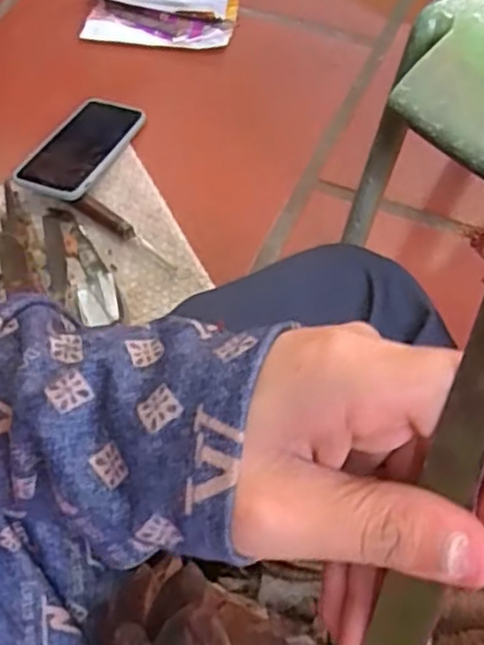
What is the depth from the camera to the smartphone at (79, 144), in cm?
77.5
